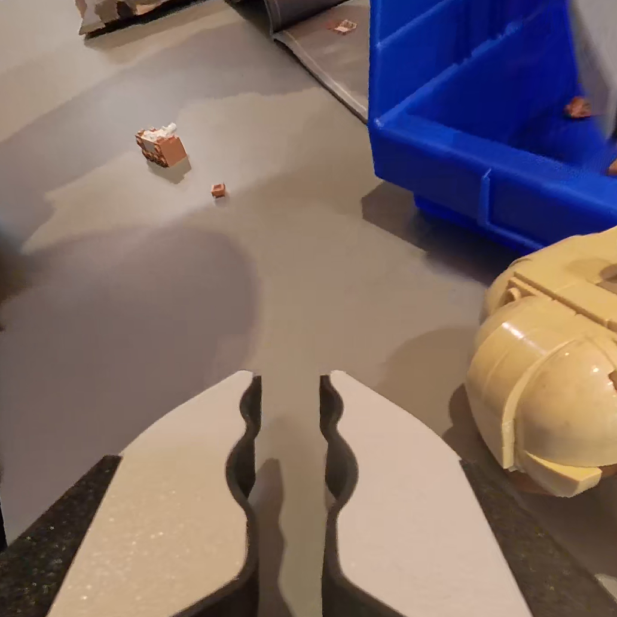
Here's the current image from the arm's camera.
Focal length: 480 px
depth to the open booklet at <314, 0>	448 millimetres
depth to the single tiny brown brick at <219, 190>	316 millimetres
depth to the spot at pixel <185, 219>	312 millimetres
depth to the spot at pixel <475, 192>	208 millimetres
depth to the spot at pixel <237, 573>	64 millimetres
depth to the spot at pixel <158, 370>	230 millimetres
